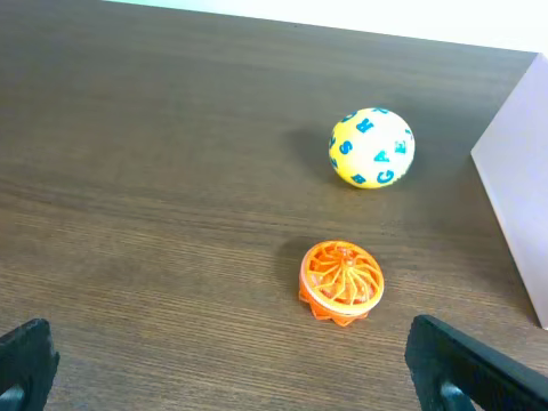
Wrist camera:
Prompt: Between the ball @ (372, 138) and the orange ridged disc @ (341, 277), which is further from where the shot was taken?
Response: The ball

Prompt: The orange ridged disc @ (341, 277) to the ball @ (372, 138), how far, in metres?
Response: About 0.112m

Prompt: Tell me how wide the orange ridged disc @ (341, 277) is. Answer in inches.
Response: About 2.0in

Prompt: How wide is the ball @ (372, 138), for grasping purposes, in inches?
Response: About 2.5in

